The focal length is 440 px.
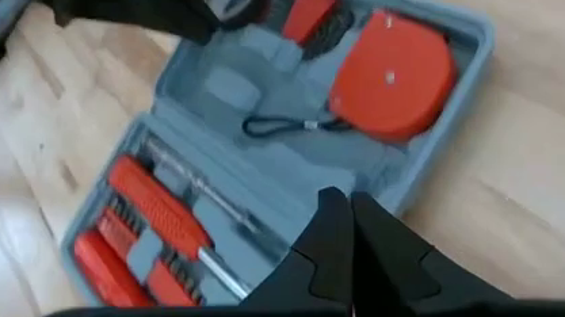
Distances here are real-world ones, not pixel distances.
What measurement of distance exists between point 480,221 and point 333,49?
4.83 inches

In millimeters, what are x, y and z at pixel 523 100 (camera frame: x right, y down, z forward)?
(115, -27, 200)

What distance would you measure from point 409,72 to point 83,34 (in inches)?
14.97

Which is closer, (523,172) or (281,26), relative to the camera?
(523,172)

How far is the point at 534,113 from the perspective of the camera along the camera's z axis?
0.641ft

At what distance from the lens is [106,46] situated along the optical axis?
42.9 centimetres

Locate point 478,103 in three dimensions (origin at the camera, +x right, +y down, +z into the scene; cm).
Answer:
(9.8, -2.7, 21.2)

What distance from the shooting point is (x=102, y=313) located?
0.04 meters

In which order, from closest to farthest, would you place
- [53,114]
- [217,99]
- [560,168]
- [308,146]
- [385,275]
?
[385,275] → [560,168] → [308,146] → [217,99] → [53,114]

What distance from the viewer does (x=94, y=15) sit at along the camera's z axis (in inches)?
9.47

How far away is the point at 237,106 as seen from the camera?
0.955ft

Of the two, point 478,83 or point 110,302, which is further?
point 110,302

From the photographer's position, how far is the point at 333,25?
0.26 metres

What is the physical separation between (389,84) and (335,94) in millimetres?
31

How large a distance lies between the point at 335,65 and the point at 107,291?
204mm

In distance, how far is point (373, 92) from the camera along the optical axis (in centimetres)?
21.6

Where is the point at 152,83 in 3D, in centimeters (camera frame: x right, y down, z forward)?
(-10.7, -6.3, 37.0)

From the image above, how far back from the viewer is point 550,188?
0.18 meters

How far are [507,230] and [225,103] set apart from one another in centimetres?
18.9

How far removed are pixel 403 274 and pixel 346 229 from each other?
0.02 metres

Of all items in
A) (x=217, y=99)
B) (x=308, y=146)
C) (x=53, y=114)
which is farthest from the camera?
(x=53, y=114)

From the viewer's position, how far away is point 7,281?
15.93 inches

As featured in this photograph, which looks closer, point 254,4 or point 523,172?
point 523,172
